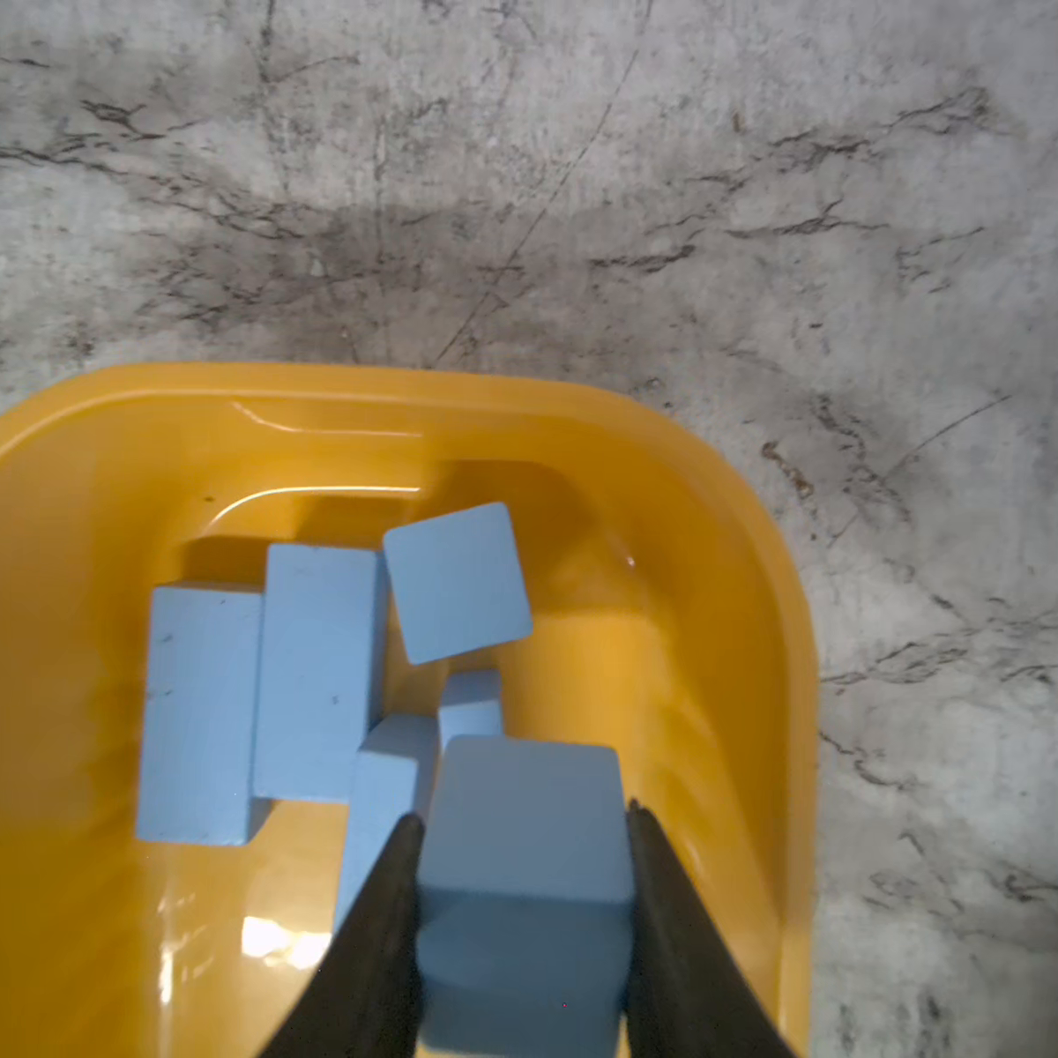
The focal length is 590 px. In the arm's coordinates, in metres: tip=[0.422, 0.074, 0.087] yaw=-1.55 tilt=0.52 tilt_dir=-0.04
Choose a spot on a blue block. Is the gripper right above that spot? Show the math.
Blue block: at (525, 871)
Spot straight below the gripper: (529, 850)
Gap right in the picture ~ -0.001 m
Gap up in the picture ~ 0.007 m (measured parallel to the ground, though from here the point appears below the landing spot)
Picture right, in the arm's axes = (cos(yaw), sin(yaw)) = (cos(-1.55), sin(-1.55)) = (0.021, -1.000)
Picture up, in the arm's axes = (-sin(yaw), cos(yaw)) = (1.000, 0.021)
Move = gap right * picture right + gap up * picture up = -0.001 * (0.021, -1.000) + 0.007 * (1.000, 0.021) = (0.007, 0.001) m
New position = tip + move = (0.422, 0.074) + (0.007, 0.001) = (0.429, 0.075) m
Length of the move = sqrt(0.007**2 + 0.001**2) = 0.007 m
Lined up (within 0.02 m)? 0.007 < 0.02, so yes
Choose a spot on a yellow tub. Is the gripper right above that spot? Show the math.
Yellow tub: at (343, 384)
Spot straight below the gripper: (529, 850)
Gap right in the picture ~ -0.033 m
Gap up in the picture ~ 0.072 m
Picture right, in the arm's axes = (cos(yaw), sin(yaw)) = (cos(-1.55), sin(-1.55)) = (0.021, -1.000)
Picture up, in the arm's axes = (-sin(yaw), cos(yaw)) = (1.000, 0.021)
Move = gap right * picture right + gap up * picture up = -0.033 * (0.021, -1.000) + 0.072 * (1.000, 0.021) = (0.071, 0.035) m
New position = tip + move = (0.422, 0.074) + (0.071, 0.035) = (0.493, 0.109) m
Length of the move = sqrt(0.071**2 + 0.035**2) = 0.079 m
Lined up (within 0.02 m)? 0.079 >= 0.02, so no
